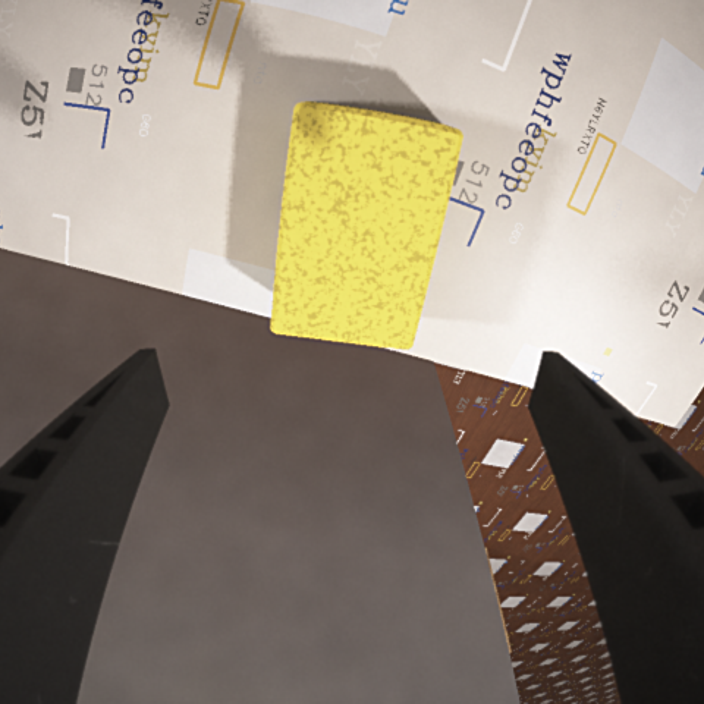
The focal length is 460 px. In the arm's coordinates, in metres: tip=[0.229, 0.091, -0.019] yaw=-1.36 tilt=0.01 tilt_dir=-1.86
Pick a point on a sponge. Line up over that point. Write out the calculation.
Sponge: pixel (360, 223)
Spot straight below the gripper: (347, 263)
Error right in the picture: about 0.005 m
Error up in the picture: about 0.016 m
Picture right, in the arm's axes = (cos(yaw), sin(yaw)) = (cos(-1.36), sin(-1.36)) = (0.209, -0.978)
Picture up, in the arm's axes = (-sin(yaw), cos(yaw)) = (0.978, 0.209)
Move = error right * picture right + error up * picture up = 0.005 * (0.209, -0.978) + 0.016 * (0.978, 0.209) = (0.017, -0.002) m
Target = tip + move = (0.229, 0.091) + (0.017, -0.002) = (0.246, 0.089) m
Length of the move = sqrt(0.017^2 + (-0.002)^2) = 0.017 m
Lined up to begin with (within 0.02 m)? 0.017 < 0.02, so yes
